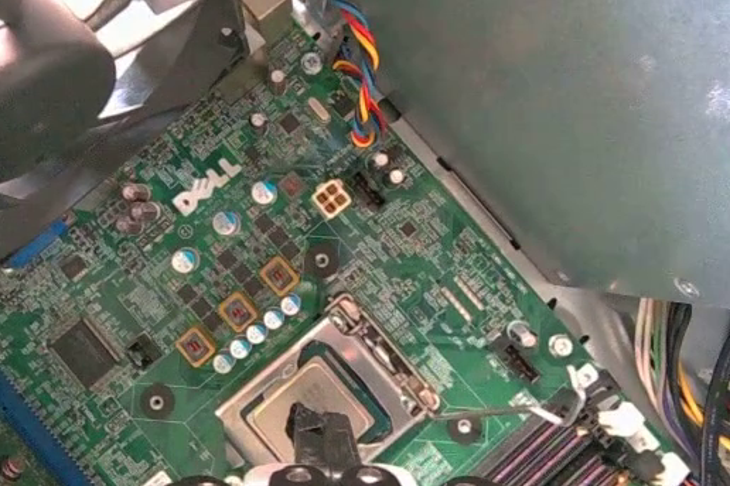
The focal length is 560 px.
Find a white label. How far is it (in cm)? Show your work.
Location: (201, 190)
Edges: (179, 208), (230, 164)
Apparent size = √((230 - 179)² + (208 - 164)²) = 67 px
Real size ≈ 2.4 cm
Depth = focal length × real size / apparent size = 560 × 2.4 / 67 = 20.1 cm
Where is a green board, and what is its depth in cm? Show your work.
Location: (419, 264)
Edges: (78, 460), (449, 194)
Apparent size = √((449 - 78)² + (460 - 194)²) = 457 px
Real size ≈ 15.9 cm
Depth = focal length × real size / apparent size = 560 × 15.9 / 457 = 19.5 cm
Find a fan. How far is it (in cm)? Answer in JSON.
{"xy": [0, 84], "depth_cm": 8.6}
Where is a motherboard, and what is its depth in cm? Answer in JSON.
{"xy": [262, 267], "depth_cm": 19.1}
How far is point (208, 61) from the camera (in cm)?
13.8
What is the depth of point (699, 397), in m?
0.201
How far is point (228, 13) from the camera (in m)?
0.123
